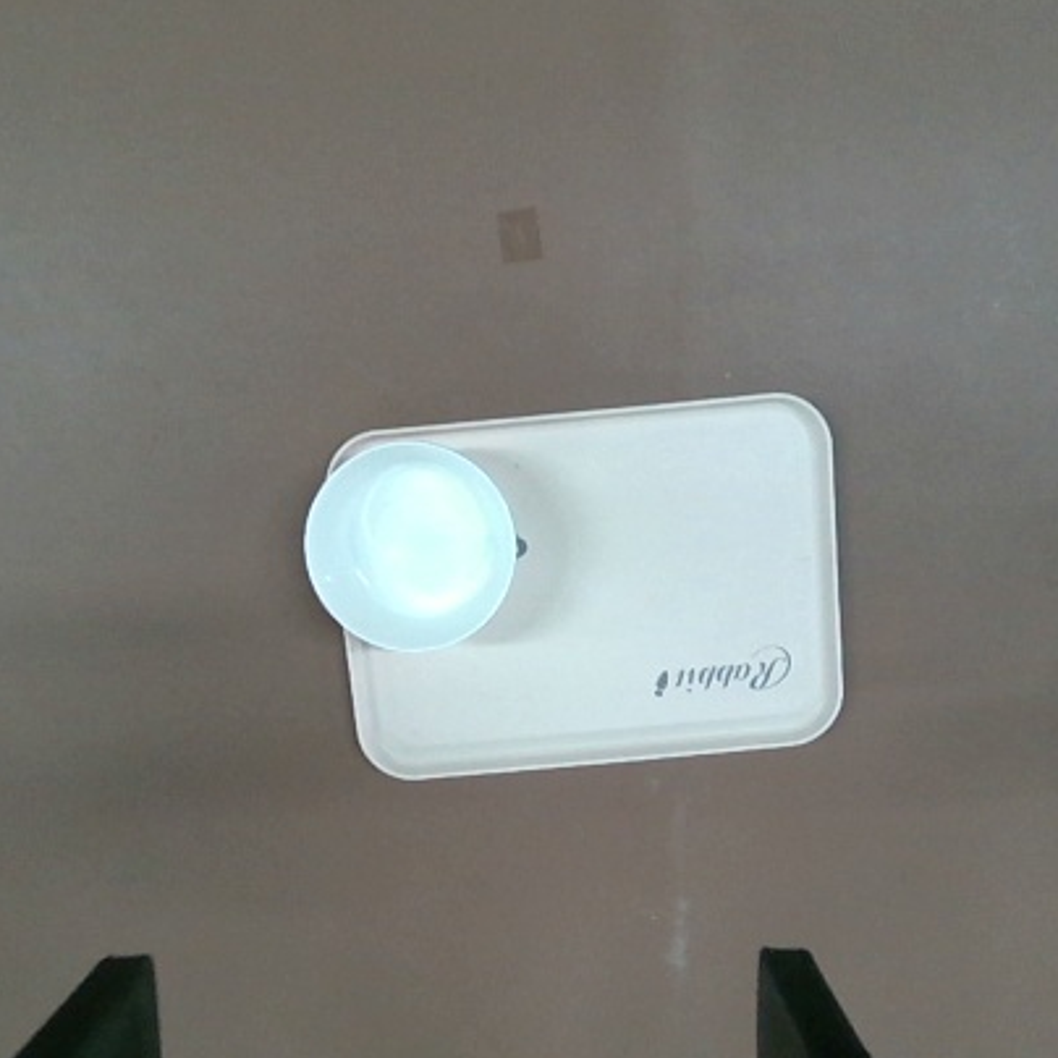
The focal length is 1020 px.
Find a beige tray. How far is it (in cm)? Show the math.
Pixel: (705, 577)
Edge pixels: (576, 415), (608, 764)
Size in the image = √((608 - 576)² + (764 - 415)²) = 350 px
True size ≈ 22.1 cm
Depth = focal length × true size / size in the image = 1020 × 22.1 / 350 = 64.4 cm
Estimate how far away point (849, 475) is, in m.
0.621
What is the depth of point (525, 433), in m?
0.616
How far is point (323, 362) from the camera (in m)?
0.611
